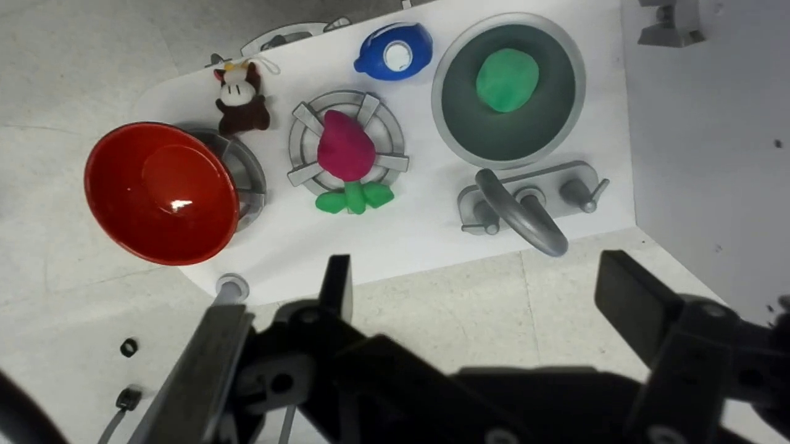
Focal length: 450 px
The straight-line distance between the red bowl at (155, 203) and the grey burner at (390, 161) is 290 mm.
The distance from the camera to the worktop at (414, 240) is 568 mm.
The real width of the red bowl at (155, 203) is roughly 169 mm.
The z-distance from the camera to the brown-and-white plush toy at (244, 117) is 495 mm.
